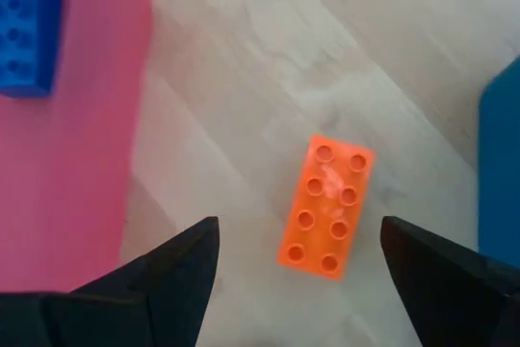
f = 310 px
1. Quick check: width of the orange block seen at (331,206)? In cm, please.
Best guess: 3.2 centimetres.
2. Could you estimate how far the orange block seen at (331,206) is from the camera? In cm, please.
The orange block seen at (331,206) sits about 14.5 centimetres away.
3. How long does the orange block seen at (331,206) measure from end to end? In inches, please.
My estimate is 2.4 inches.
